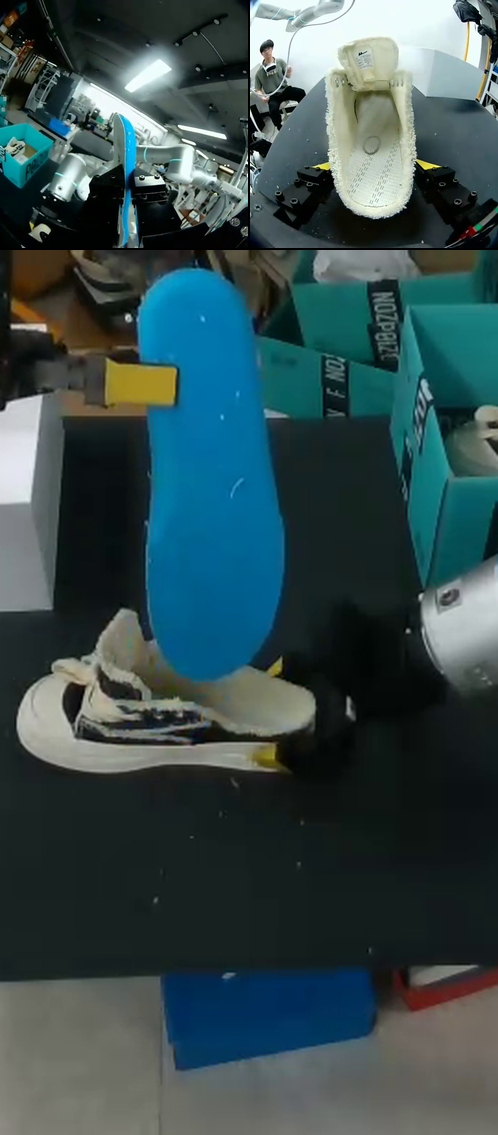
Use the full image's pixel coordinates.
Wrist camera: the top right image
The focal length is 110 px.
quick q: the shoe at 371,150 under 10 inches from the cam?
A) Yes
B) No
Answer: A)
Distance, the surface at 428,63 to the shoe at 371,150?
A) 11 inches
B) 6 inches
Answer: A)
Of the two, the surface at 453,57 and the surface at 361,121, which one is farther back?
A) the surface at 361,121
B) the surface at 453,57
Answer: B)
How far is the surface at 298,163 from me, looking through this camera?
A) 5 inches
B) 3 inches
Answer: A)
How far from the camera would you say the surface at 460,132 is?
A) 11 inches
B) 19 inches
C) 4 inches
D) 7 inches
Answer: D)
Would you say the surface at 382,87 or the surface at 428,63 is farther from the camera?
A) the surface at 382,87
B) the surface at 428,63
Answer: B)
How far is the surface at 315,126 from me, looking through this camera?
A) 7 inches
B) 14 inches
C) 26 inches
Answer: A)
